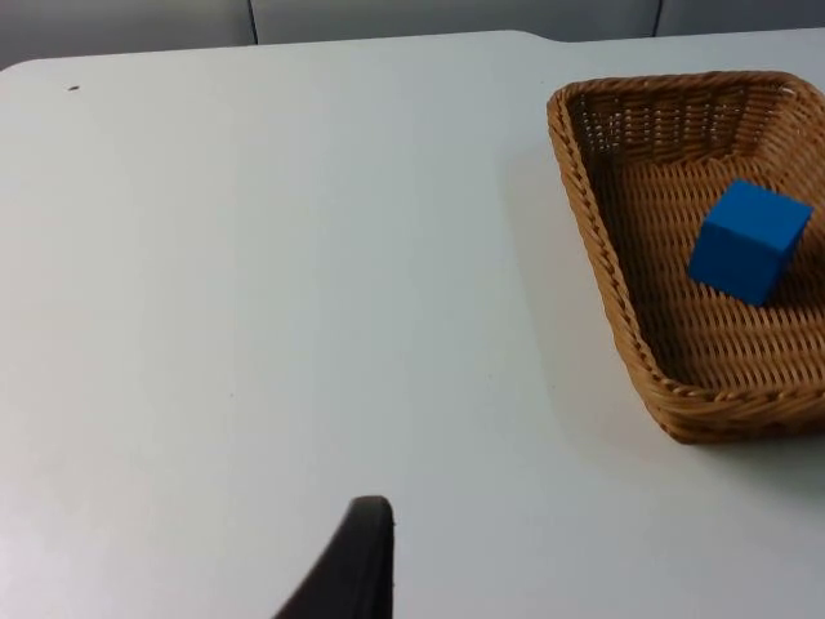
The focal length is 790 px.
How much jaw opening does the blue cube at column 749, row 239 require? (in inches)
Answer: 2.2
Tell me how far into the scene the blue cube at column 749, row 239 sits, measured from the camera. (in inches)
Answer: 19.4
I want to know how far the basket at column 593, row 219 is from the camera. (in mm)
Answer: 516
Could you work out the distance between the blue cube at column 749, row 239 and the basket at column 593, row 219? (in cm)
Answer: 9.5
